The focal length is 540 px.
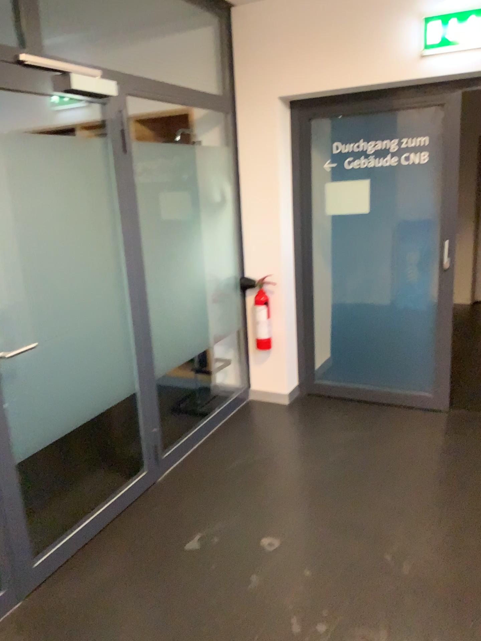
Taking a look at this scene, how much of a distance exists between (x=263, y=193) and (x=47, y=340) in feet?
6.17

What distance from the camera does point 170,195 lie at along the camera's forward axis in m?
2.92

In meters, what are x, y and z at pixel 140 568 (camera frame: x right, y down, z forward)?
(-0.41, 1.06, 2.24)

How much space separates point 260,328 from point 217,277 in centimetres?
46

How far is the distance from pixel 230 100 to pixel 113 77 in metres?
1.22

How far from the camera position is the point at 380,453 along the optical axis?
3.08 meters

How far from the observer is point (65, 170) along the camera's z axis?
2.22m

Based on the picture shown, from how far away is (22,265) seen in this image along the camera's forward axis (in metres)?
2.04

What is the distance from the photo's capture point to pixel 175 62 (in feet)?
11.8

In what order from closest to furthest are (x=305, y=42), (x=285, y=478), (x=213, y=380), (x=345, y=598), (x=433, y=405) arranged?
(x=345, y=598) → (x=285, y=478) → (x=305, y=42) → (x=433, y=405) → (x=213, y=380)

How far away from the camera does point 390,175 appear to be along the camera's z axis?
3395 mm

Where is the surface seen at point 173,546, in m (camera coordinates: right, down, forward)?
(-0.29, 1.02, 2.38)

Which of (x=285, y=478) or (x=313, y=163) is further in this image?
(x=313, y=163)

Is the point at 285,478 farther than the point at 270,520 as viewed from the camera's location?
Yes

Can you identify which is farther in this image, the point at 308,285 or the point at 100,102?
the point at 308,285

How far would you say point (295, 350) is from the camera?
149 inches

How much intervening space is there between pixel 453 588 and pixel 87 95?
2452mm

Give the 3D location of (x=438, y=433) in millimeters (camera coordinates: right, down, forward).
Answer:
(1197, 720, 3248)

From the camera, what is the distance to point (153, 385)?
287cm

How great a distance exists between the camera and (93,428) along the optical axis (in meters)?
3.66

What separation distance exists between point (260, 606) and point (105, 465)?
144 cm

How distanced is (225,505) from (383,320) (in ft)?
5.65

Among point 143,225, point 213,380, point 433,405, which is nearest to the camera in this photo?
point 143,225
